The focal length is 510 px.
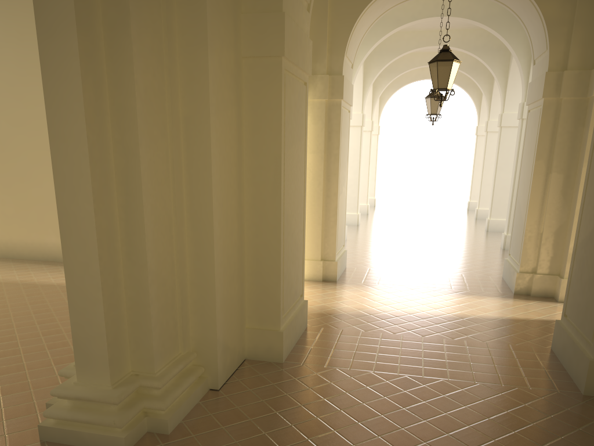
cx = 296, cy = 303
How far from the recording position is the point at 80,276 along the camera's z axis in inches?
173

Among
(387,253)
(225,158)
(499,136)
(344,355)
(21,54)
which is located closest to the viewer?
(225,158)

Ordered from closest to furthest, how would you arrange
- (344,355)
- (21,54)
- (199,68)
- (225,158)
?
(199,68)
(225,158)
(344,355)
(21,54)

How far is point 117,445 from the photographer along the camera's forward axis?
4.48m

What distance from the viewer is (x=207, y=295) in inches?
213

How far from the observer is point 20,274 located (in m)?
10.9

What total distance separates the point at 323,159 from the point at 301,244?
11.4 feet

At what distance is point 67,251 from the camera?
4.36 meters

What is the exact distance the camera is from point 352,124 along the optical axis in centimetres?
1833

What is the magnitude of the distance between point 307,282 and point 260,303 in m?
4.27

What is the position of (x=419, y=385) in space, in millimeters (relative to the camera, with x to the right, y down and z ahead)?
(1424, 948, 5898)

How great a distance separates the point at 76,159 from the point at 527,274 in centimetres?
845

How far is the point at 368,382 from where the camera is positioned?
19.5 ft

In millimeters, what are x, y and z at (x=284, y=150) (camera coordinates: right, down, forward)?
(-146, -1794, 5945)

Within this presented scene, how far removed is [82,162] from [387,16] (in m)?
12.5

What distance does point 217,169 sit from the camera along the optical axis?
203 inches

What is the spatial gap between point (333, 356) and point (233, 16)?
4.11 m

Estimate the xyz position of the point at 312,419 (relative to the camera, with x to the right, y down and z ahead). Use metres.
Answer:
(0.16, 1.16, 5.11)

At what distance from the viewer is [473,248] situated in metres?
14.9

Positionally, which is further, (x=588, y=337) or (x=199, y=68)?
(x=588, y=337)

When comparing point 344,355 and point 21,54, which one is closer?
point 344,355

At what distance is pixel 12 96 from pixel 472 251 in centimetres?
1207

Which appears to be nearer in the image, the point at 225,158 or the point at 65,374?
the point at 65,374
